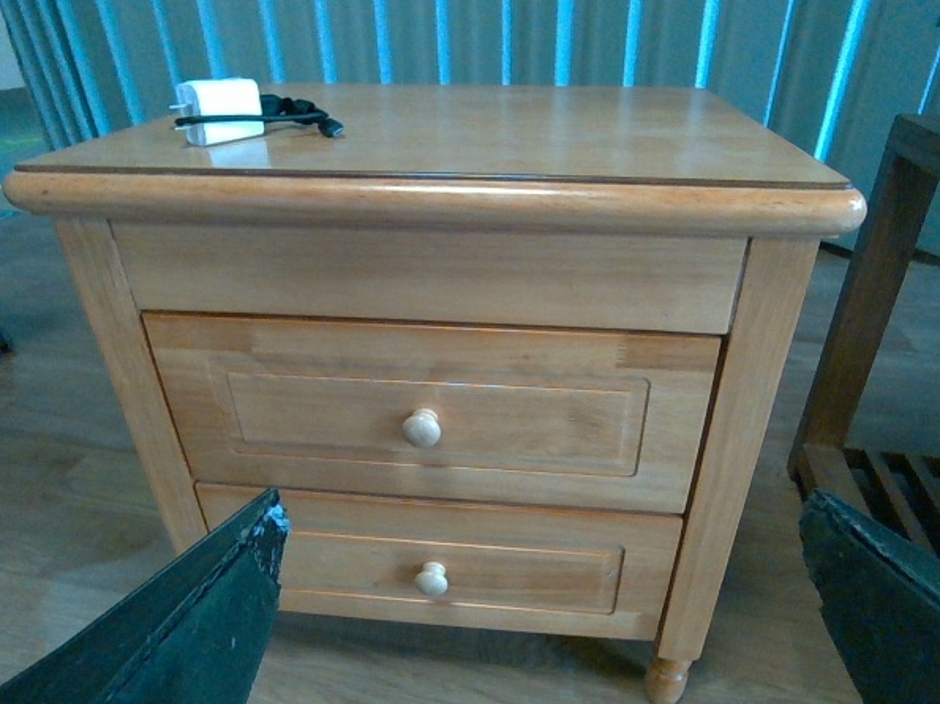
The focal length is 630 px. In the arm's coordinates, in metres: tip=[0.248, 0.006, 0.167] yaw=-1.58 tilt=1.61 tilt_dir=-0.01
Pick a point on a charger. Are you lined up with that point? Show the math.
Charger: pixel (221, 109)
Going straight down, the gripper lands: below the image
Gap right in the image ≈ -0.171 m
Gap up in the image ≈ 0.341 m
Image right, in the arm's axes = (cos(yaw), sin(yaw)) = (cos(-1.58), sin(-1.58)) = (-0.009, -1.000)
Image up, in the arm's axes = (-sin(yaw), cos(yaw)) = (1.000, -0.009)
Move = gap right · image right + gap up · image up = -0.171 · (-0.009, -1.000) + 0.341 · (1.000, -0.009) = (0.343, 0.168) m
Goal = tip + move = (0.248, 0.006) + (0.343, 0.168) = (0.591, 0.174) m
Length of the move = √(0.343² + 0.168²) = 0.382 m
Lined up (within 0.02 m)? 0.382 ≥ 0.02, so no
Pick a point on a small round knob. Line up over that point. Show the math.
Small round knob: pixel (422, 426)
Going straight down, the gripper lands: below the image
Gap right in the image ≈ -0.050 m
Gap up in the image ≈ 0.265 m
Image right, in the arm's axes = (cos(yaw), sin(yaw)) = (cos(-1.58), sin(-1.58)) = (-0.009, -1.000)
Image up, in the arm's axes = (-sin(yaw), cos(yaw)) = (1.000, -0.009)
Move = gap right · image right + gap up · image up = -0.050 · (-0.009, -1.000) + 0.265 · (1.000, -0.009) = (0.265, 0.048) m
Goal = tip + move = (0.248, 0.006) + (0.265, 0.048) = (0.513, 0.054) m
Length of the move = √(0.265² + 0.048²) = 0.269 m
Already lined up (within 0.02 m)? 0.269 ≥ 0.02, so no
